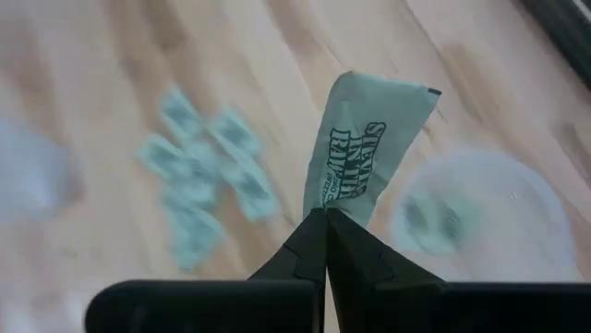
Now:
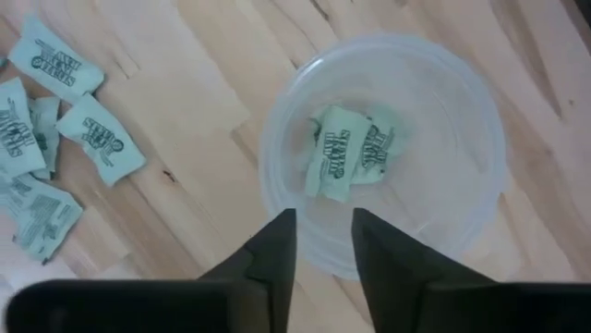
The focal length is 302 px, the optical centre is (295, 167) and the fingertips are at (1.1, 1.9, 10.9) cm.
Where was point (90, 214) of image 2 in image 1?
[229, 242]
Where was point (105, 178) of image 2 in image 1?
[249, 218]
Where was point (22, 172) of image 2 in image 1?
[193, 200]
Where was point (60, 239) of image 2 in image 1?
[201, 257]
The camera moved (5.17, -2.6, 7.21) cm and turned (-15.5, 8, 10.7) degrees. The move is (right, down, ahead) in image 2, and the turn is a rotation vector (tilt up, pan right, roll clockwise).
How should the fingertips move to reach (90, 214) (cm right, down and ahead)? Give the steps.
Match in image 1: (229, 242)
Lens distortion: small
Without the rotation = (229, 242) rotated by (15.5, -8, -10.7) degrees = (194, 175)
Disparity in x = 194 - 90 = 104 px
Pixels from centre = 194 - 295 = -101 px
Depth = (focal length · move right - pixels from centre · move ahead) / disparity = (302 · 5.17 - (-101) · 7.21) / 104 = (1561.34 - (-728.21)) / 104 = 2289.55 / 104 = 22.0 cm
Right of the camera ≈ -15.2 cm
Down from the camera ≈ 3.4 cm
Offset = (right, down, depth) - fingertips = (-15.2, 3.4, 22.0) - (1.1, 1.9, 10.9) = (-16.3, 1.5, 11.1) cm
Would the fingertips close on that exact spot? no
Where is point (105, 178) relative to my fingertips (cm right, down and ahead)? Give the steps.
Match in image 1: (249, 218)
Lens distortion: small
Without the rotation = (249, 218) rotated by (15.5, -8, -10.7) degrees = (208, 148)
Disparity in x = 208 - 105 = 103 px
Pixels from centre = 208 - 295 = -87 px
Depth = (focal length · move right - pixels from centre · move ahead) / disparity = (302 · 5.17 - (-87) · 7.21) / 103 = (1561.34 - (-627.27)) / 103 = 2188.61 / 103 = 21.2 cm
Right of the camera ≈ -13.5 cm
Down from the camera ≈ 0.8 cm
Offset = (right, down, depth) - fingertips = (-13.5, 0.8, 21.2) - (1.1, 1.9, 10.9) = (-14.6, -1.1, 10.3) cm
Would the fingertips close on that exact spot? no
